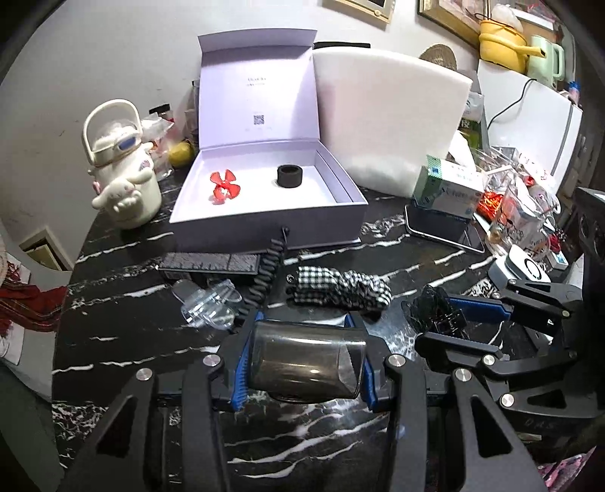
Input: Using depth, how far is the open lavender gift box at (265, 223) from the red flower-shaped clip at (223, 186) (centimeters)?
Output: 13.7 centimetres
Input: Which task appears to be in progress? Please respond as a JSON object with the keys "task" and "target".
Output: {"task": "placing small accessories into an open box", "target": "open box on the table"}
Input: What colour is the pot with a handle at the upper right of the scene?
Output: The pot is yellow.
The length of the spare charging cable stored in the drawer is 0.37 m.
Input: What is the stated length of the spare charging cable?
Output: It is 0.37 m.
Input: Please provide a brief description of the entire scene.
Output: A dark tabletop with white veining holds an open box, several small accessories and assorted household items, including a white container with a handle on the left. Black gripper parts with blue accents occupy the foreground, and a plain pale wall stands behind the table. The right side is cluttered with packages and kitchenware.
